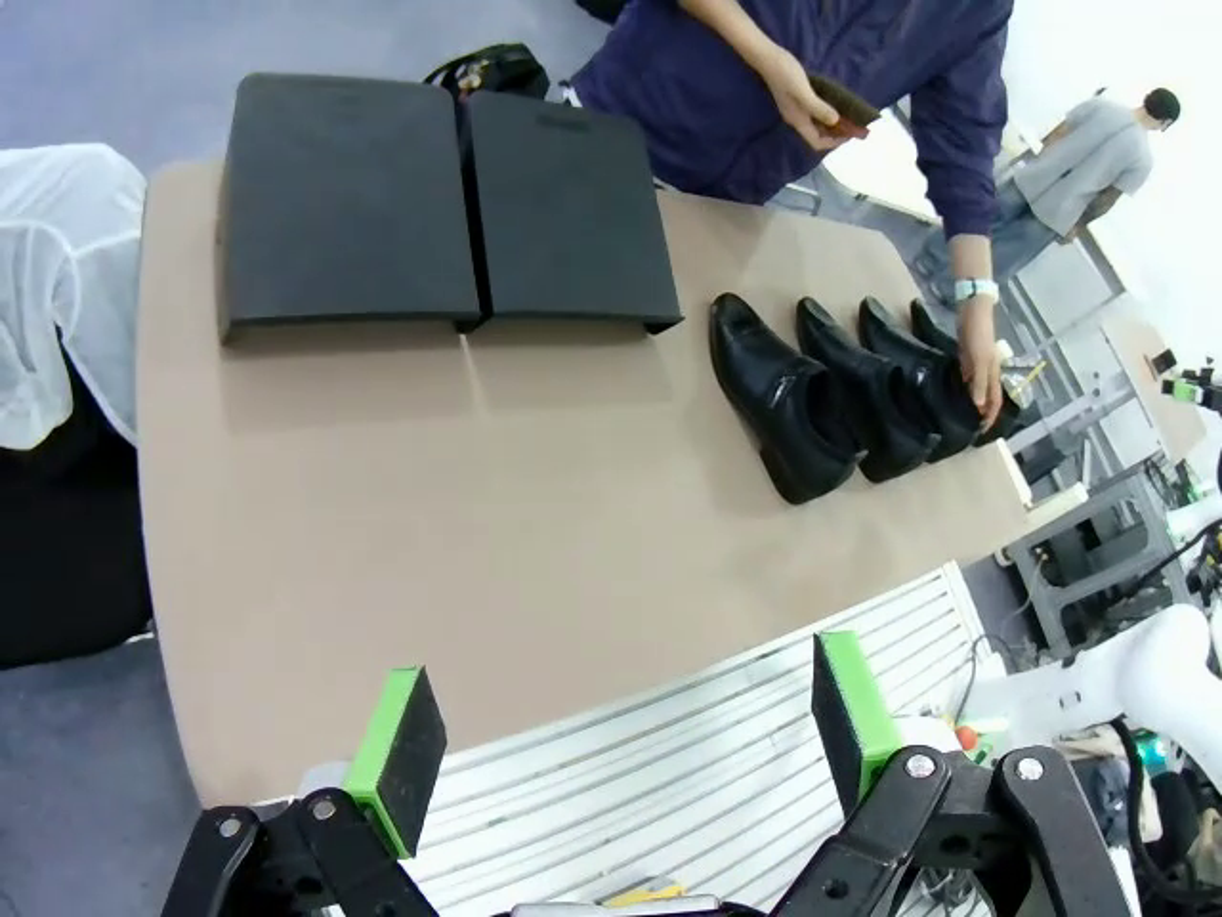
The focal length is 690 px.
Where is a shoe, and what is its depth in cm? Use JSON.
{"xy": [787, 396], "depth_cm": 71.9}
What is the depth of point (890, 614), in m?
0.961
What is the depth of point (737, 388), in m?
0.766
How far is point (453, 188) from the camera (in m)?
0.587
